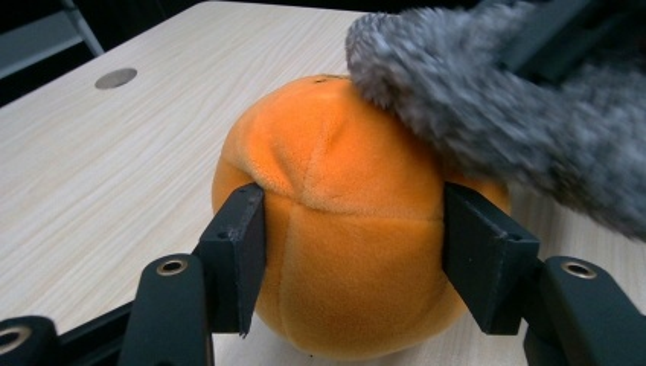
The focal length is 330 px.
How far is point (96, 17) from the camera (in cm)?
167.2
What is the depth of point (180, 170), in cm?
27.0
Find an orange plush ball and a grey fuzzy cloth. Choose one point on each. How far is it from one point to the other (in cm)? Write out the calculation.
Orange plush ball: at (343, 229), depth ≈ 8.3 cm
Grey fuzzy cloth: at (505, 115), depth ≈ 9.3 cm
Offset across the image ≈ 5.5 cm
Depth offset = 9.3 − 8.3 = 1.0 cm
Total distance = √(offset across the image² + depth offset²) = √(5.5² + 1.0²) = 5.6 cm
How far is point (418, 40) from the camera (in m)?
0.100
